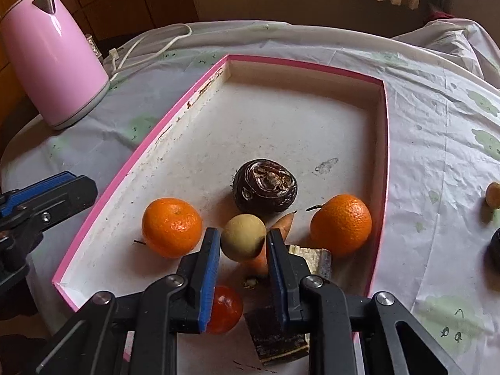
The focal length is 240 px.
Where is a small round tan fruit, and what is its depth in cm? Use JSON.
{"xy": [243, 235], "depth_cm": 11.9}
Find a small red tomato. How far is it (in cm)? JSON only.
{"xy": [226, 314], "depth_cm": 11.2}
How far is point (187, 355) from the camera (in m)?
0.115
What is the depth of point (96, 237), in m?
0.161
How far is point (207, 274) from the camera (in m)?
0.084
